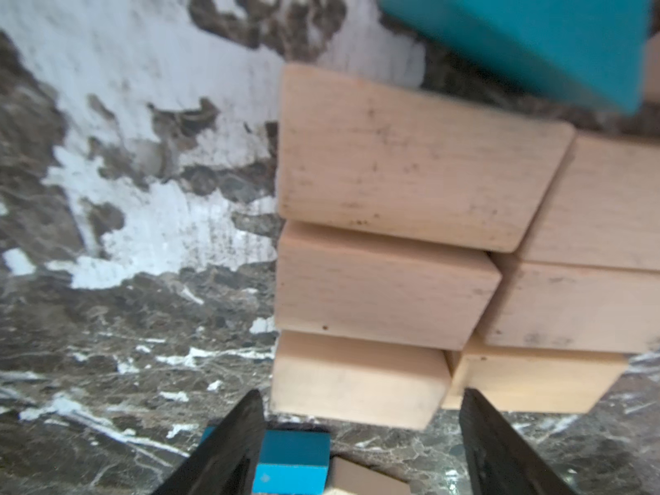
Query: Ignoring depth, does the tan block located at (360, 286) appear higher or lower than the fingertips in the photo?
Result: higher
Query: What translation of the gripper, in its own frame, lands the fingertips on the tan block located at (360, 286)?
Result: 0.1 centimetres left, 4.6 centimetres up, 0.1 centimetres forward
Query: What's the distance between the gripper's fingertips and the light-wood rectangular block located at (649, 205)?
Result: roughly 9.6 centimetres
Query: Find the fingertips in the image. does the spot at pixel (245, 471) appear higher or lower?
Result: lower
